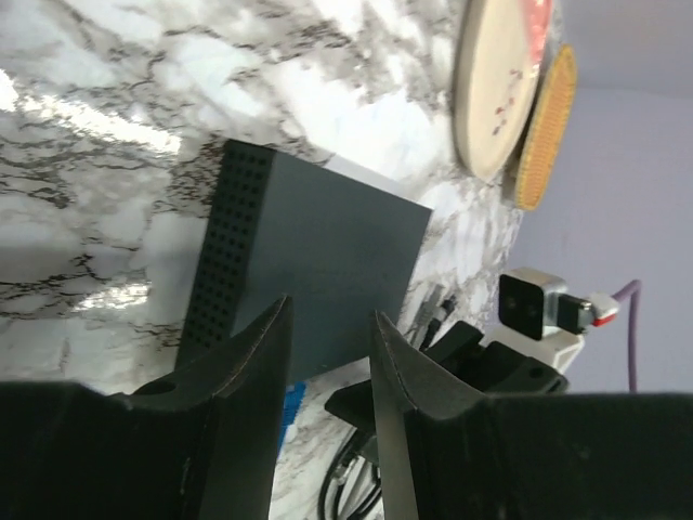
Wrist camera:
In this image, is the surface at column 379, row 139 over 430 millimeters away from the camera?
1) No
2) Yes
1
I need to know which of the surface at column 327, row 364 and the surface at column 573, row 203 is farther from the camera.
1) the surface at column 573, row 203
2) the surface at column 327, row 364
1
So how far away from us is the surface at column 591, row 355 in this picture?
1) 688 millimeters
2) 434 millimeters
1
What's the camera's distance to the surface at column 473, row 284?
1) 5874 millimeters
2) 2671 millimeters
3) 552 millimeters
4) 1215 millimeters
3
